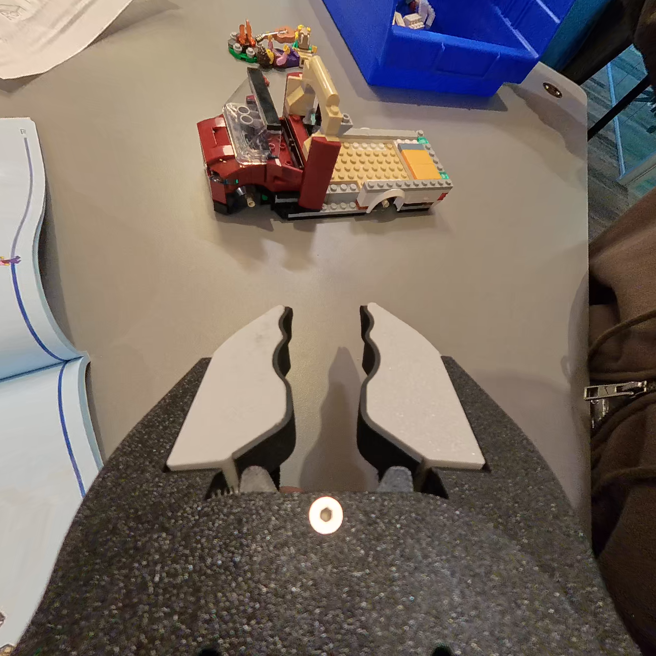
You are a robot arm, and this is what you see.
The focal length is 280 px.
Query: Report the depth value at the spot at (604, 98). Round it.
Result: 2.49 m.
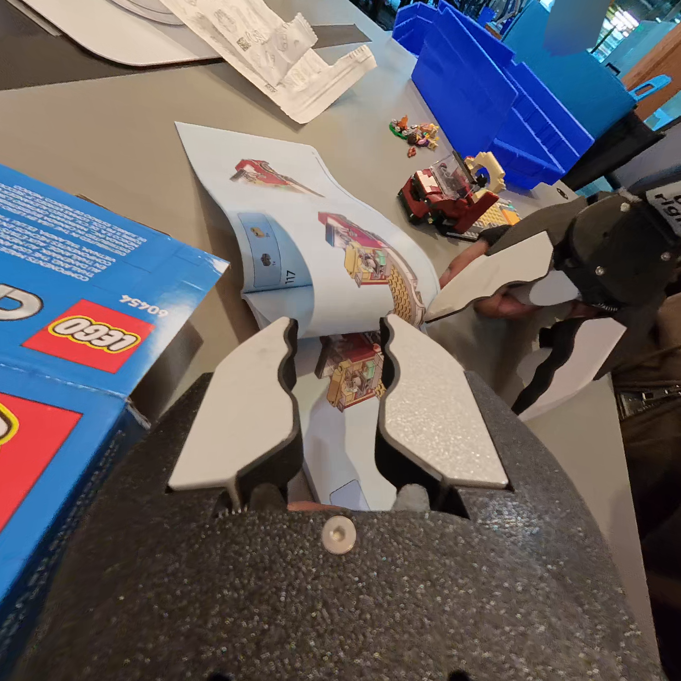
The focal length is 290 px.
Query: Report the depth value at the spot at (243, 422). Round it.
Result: 0.08 m.
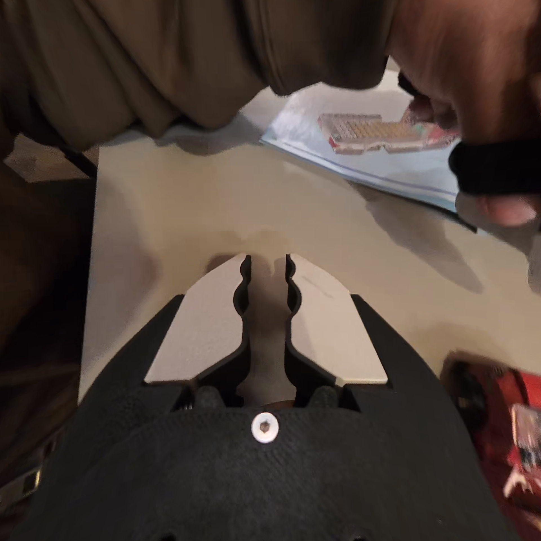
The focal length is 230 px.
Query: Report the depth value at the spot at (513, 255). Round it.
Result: 0.17 m.
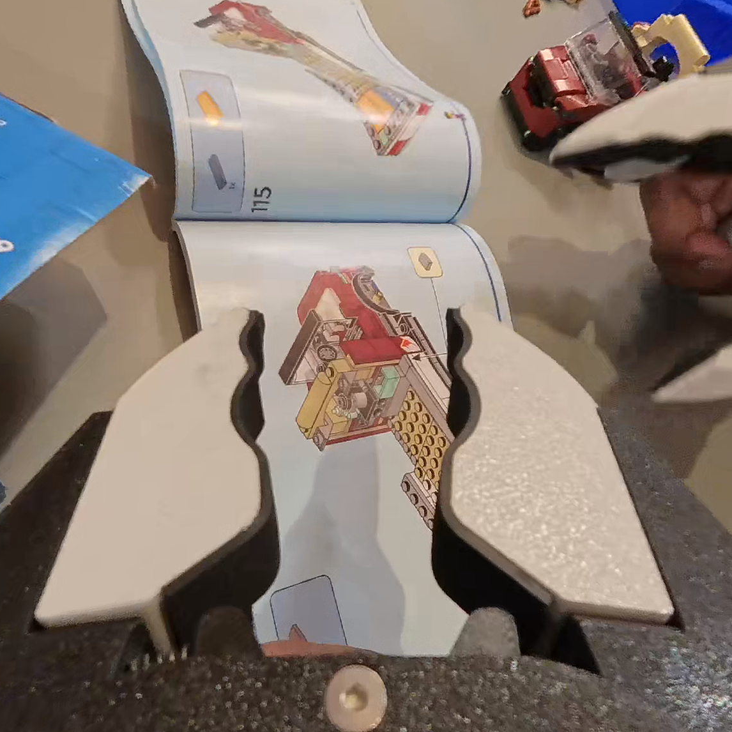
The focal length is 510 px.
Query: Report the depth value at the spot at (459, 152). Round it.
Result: 0.22 m.
